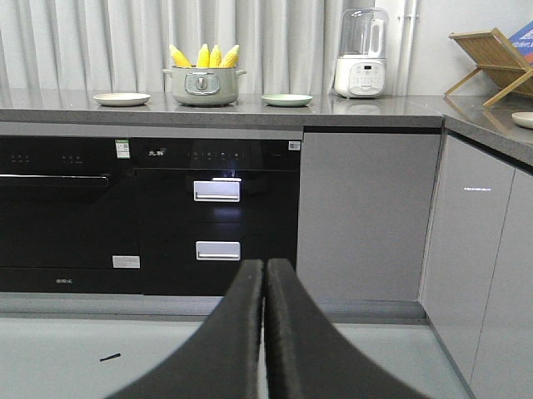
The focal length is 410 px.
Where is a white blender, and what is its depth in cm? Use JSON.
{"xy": [361, 54], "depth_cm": 176.6}
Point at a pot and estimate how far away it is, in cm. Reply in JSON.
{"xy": [203, 86], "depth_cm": 142.1}
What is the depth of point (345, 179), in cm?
143.5
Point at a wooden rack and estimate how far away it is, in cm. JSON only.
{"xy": [491, 54], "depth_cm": 157.6}
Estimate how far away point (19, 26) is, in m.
1.926
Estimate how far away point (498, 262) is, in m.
1.033
